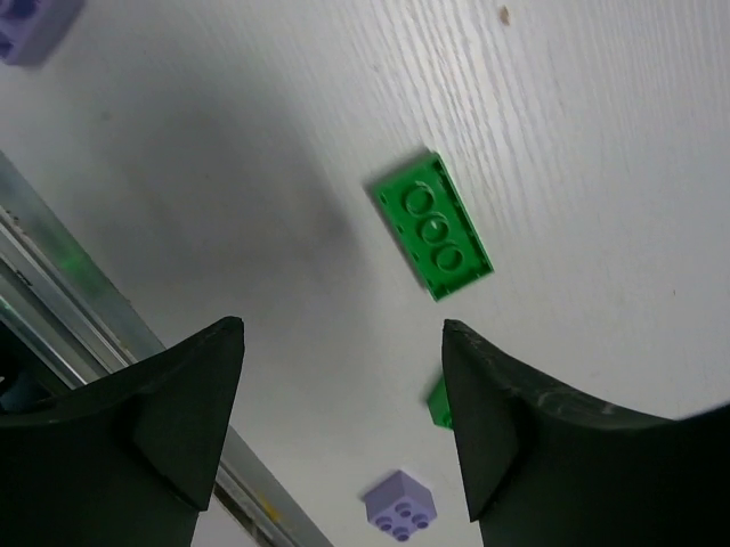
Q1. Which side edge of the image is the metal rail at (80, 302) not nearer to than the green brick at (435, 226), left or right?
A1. right

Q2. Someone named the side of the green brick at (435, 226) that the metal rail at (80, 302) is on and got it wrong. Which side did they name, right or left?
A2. right

